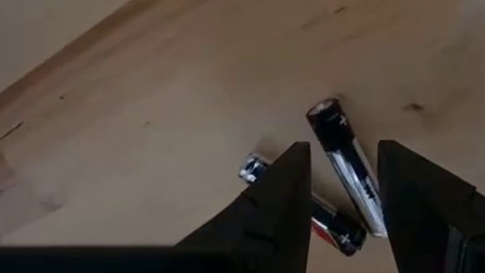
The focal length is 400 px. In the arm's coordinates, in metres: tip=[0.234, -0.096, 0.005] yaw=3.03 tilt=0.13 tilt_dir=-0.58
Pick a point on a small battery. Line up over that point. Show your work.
Small battery: pixel (326, 117)
Going straight down, the gripper lands at: (340, 149)
Error right in the image ≈ -0.004 m
Error up in the image ≈ 0.010 m
Image right, in the arm's axes = (cos(yaw), sin(yaw)) = (cos(3.03), sin(3.03)) = (-0.994, 0.111)
Image up, in the arm's axes = (-sin(yaw), cos(yaw)) = (-0.111, -0.994)
Move = error right × image right + error up × image up = -0.004 × (-0.994, 0.111) + 0.010 × (-0.111, -0.994) = (0.003, -0.010) m
New position = tip + move = (0.234, -0.096) + (0.003, -0.010) = (0.237, -0.106) m
Length of the move = √(0.003² + (-0.010)²) = 0.010 m
Lined up to begin with (within 0.02 m)? 0.010 < 0.02, so yes
